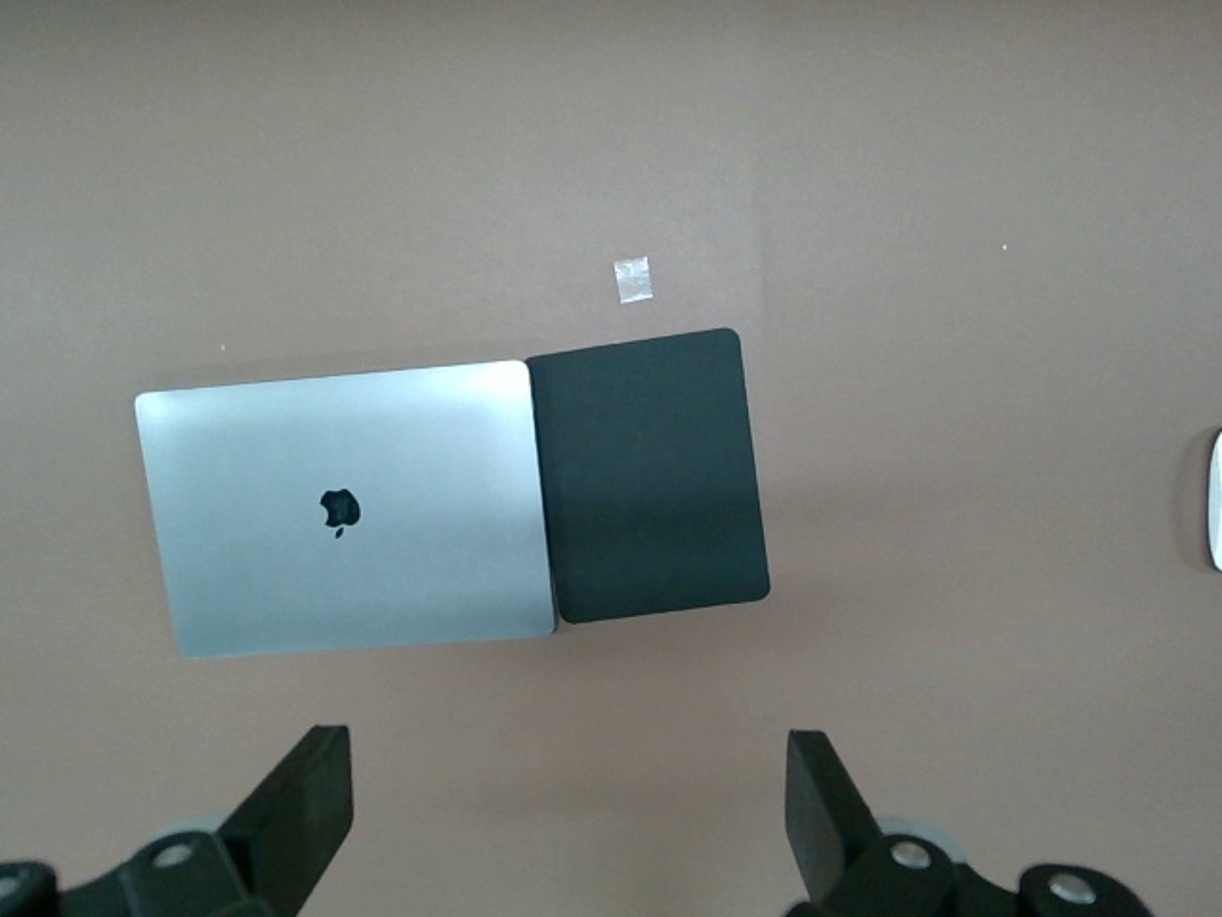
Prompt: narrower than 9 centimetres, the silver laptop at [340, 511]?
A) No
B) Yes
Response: A

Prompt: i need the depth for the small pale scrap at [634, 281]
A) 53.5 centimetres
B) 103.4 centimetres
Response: A

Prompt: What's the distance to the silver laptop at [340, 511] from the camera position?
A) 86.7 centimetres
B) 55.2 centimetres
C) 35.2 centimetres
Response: B

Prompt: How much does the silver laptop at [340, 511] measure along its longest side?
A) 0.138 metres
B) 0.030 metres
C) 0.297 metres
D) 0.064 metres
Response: C

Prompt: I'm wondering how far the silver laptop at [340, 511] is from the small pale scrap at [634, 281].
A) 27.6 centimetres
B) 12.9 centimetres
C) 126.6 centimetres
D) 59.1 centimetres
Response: A

